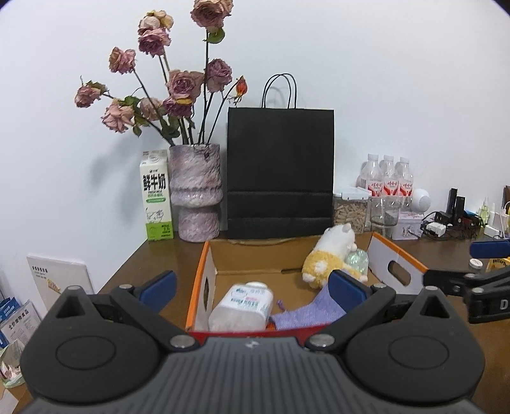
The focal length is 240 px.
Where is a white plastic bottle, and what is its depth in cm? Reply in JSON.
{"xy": [244, 306], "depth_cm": 27.6}
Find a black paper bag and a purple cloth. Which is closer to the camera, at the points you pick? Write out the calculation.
Black paper bag: pixel (280, 172), depth ≈ 54.5 cm
Purple cloth: pixel (306, 314), depth ≈ 30.5 cm
Compare the depths: 30.5 < 54.5
Closer: purple cloth
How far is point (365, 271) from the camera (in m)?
0.372
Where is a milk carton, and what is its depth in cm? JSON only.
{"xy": [156, 197], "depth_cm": 56.8}
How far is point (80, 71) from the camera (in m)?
0.544
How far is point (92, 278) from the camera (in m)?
0.747
